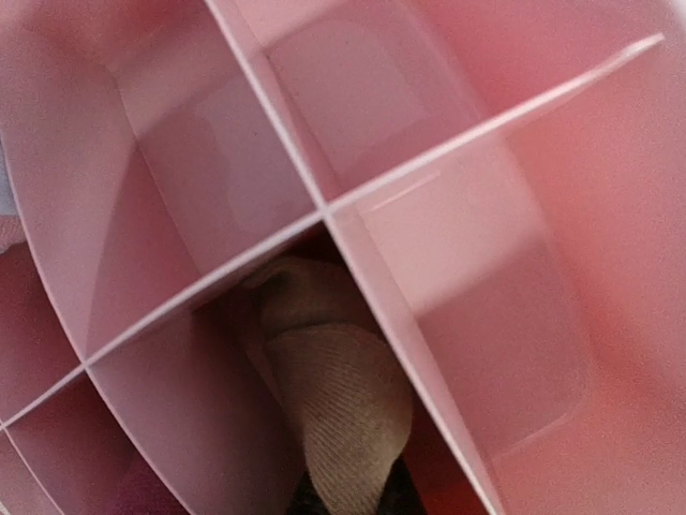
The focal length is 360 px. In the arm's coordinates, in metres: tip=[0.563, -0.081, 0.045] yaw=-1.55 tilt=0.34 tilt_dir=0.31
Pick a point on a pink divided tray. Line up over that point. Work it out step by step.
Pink divided tray: pixel (485, 150)
Where the gripper would land: (365, 405)
Gap right in the image ~ 0.039 m
Gap up in the image ~ 0.090 m
Image right, in the arm's axes = (cos(yaw), sin(yaw)) = (cos(-1.55), sin(-1.55)) = (0.021, -1.000)
Image up, in the arm's axes = (-sin(yaw), cos(yaw)) = (1.000, 0.021)
Move = gap right * image right + gap up * image up = 0.039 * (0.021, -1.000) + 0.090 * (1.000, 0.021) = (0.091, -0.037) m
Goal = tip + move = (0.563, -0.081) + (0.091, -0.037) = (0.654, -0.118) m
Length of the move = sqrt(0.091**2 + (-0.037)**2) = 0.098 m
Lined up before moving (within 0.02 m)? 0.098 >= 0.02, so no
